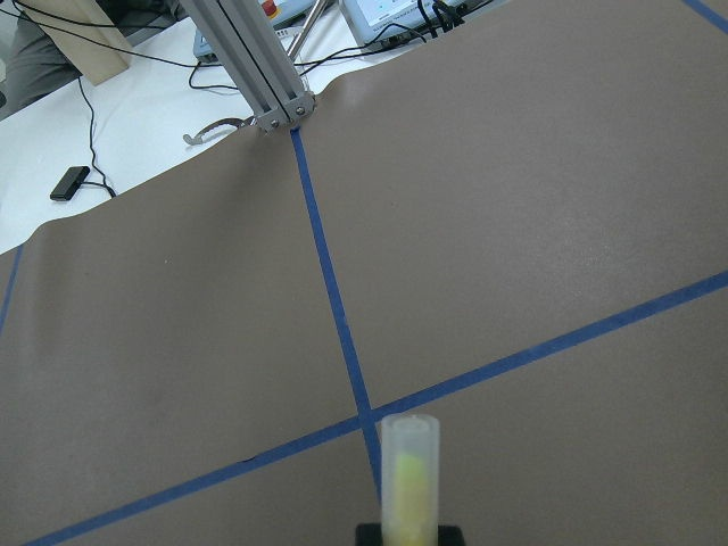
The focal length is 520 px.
[INFO] straight-line distance the spot at column 587, row 352 to the spot at column 629, row 181 (metres): 0.146
[INFO] sensor-to-spot at column 704, row 513 distance (metres): 0.274
[INFO] the spot at column 507, row 358 to the spot at column 704, row 513 straight line (metres): 0.135
